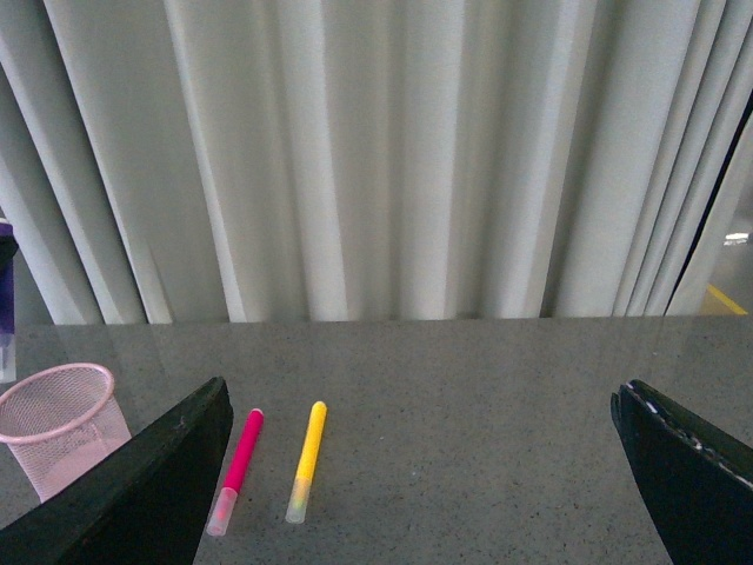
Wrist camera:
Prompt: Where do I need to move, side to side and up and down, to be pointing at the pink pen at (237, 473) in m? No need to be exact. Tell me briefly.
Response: That's 0.14 m to the left and 0.29 m down.

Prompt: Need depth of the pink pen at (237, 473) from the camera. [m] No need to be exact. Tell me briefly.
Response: About 0.42 m from the camera.

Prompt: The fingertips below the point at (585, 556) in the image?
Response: No.

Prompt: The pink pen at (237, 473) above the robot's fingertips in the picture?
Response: No.

